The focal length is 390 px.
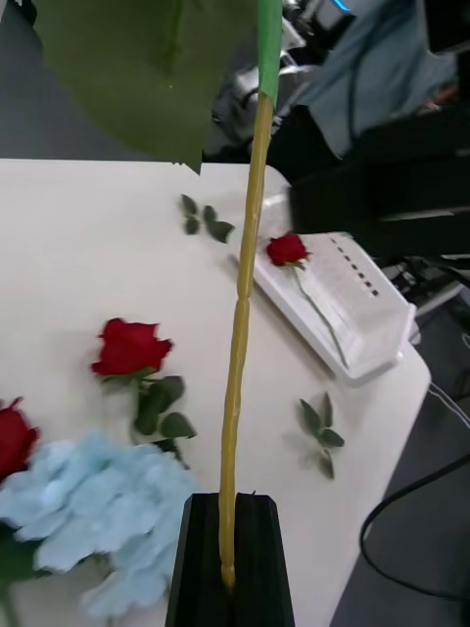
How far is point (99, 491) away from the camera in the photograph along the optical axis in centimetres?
27.9

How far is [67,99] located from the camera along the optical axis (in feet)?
6.629

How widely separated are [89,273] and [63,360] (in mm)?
136

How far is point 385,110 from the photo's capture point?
1.371 metres

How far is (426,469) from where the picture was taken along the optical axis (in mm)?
2229

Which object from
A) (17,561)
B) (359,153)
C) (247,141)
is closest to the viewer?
(359,153)

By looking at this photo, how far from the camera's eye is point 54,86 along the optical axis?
200.3cm

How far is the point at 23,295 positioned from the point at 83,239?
13.2 centimetres

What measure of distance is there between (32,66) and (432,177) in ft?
8.113

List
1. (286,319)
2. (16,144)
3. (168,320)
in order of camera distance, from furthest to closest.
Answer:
(16,144), (286,319), (168,320)

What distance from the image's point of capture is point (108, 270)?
1.751 feet

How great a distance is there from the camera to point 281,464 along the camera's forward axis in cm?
53.7

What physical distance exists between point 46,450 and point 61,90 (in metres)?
2.285

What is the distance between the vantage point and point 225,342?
0.600 metres

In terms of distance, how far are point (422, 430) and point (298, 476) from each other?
2263 mm

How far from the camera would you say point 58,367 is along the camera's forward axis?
1.374 ft

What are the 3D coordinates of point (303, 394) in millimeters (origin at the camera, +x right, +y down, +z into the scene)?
(118, 136, 646)

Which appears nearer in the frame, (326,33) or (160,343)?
(160,343)

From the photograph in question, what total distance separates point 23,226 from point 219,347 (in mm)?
313

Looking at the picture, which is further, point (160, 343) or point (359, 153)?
point (160, 343)

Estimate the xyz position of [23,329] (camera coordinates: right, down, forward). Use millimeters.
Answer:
(-229, 17, 417)

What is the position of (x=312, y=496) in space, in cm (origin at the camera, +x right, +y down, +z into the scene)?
(11.3, 25.8, 54.0)

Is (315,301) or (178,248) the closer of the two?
(178,248)
